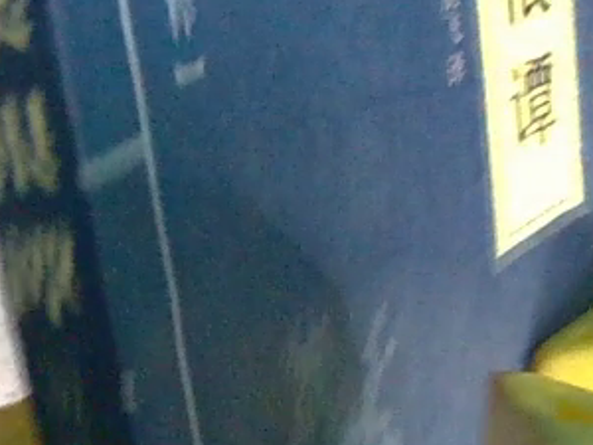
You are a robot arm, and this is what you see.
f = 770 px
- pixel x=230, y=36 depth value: 2.8 inches
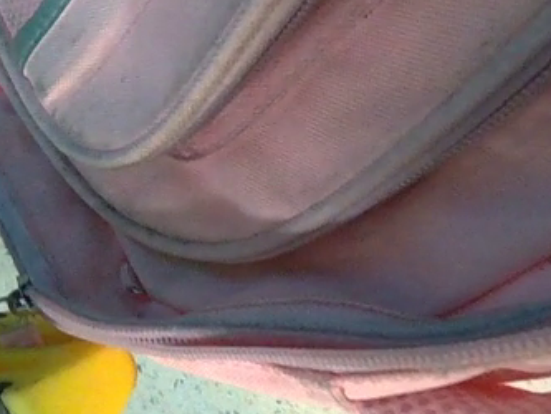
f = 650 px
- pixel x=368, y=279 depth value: 5.6 inches
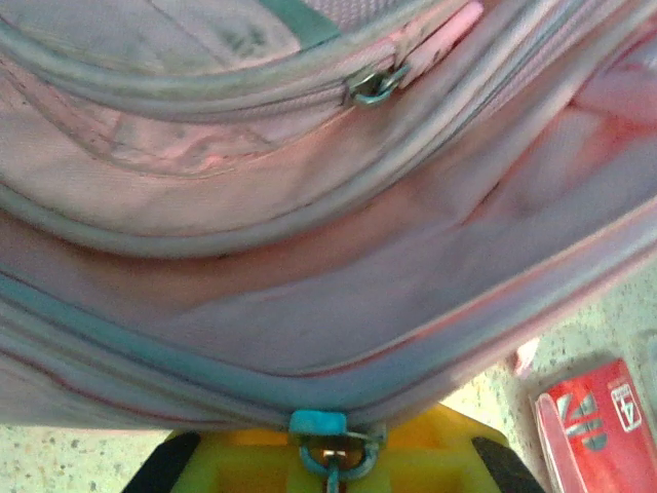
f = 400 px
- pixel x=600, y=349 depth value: 9.3 inches
